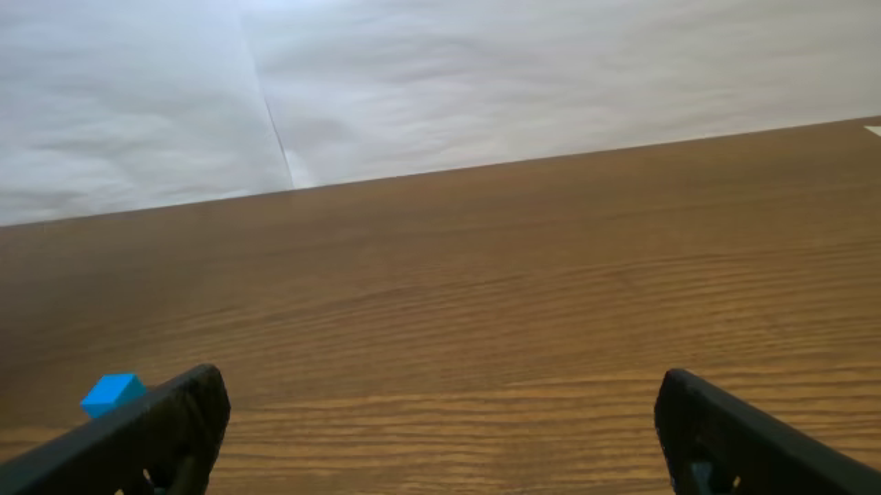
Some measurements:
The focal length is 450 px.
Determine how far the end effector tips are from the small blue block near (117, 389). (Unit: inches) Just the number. 12.8
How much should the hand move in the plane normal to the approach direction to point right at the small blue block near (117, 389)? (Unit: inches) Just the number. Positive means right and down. [-9.2, 6.5]
